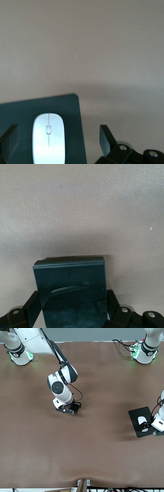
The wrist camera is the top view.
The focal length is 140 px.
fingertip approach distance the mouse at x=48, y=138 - 3.3 in
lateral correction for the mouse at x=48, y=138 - Left
